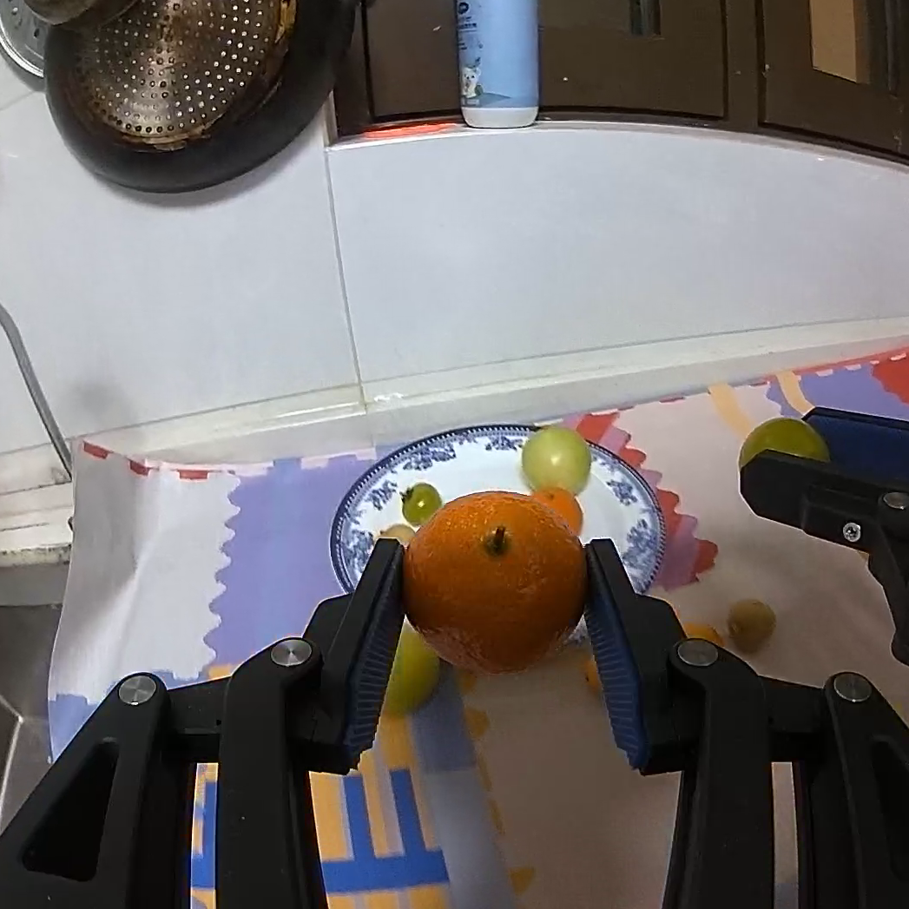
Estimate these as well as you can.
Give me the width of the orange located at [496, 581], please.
Approx. 1.5 inches
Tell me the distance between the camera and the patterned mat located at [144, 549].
Approx. 13.3 inches
